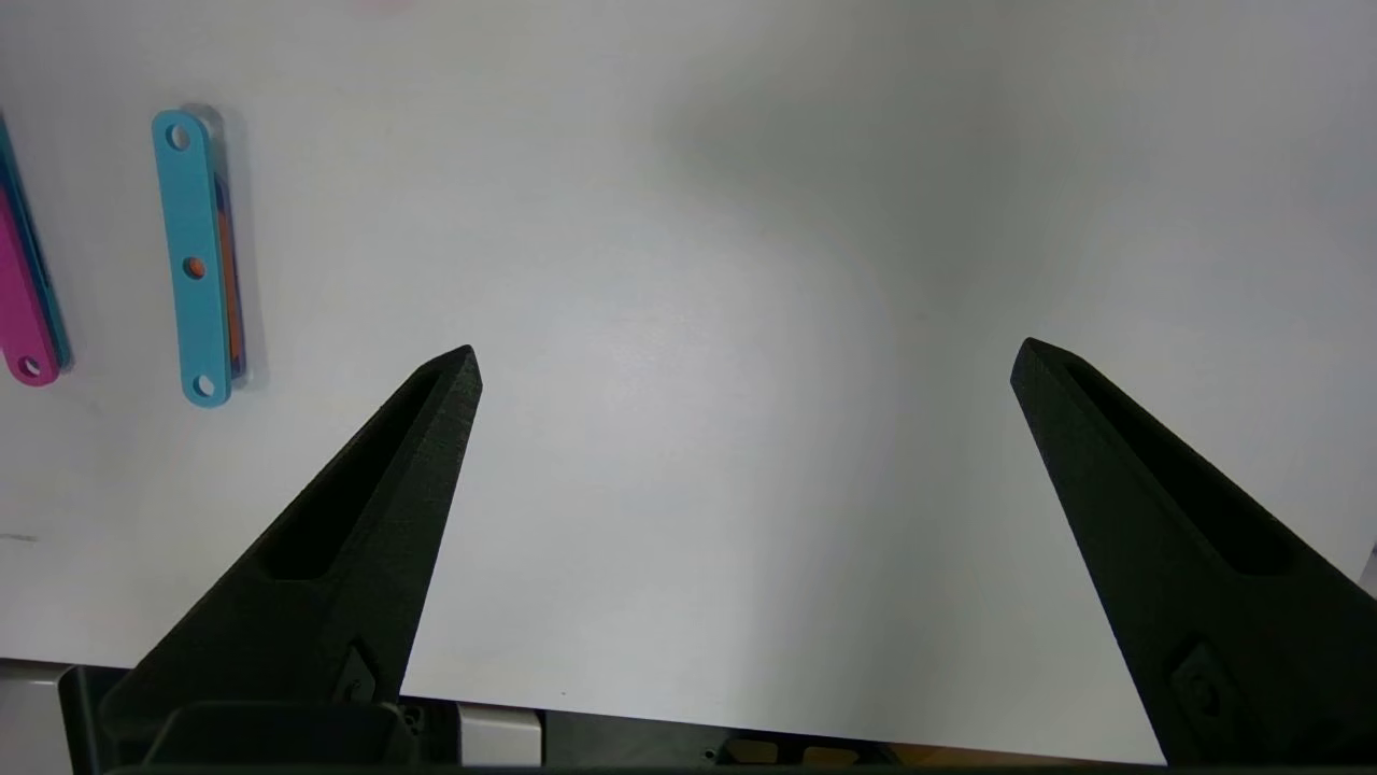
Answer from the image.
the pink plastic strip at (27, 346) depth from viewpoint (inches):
11.6
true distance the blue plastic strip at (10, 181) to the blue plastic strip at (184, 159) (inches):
3.3
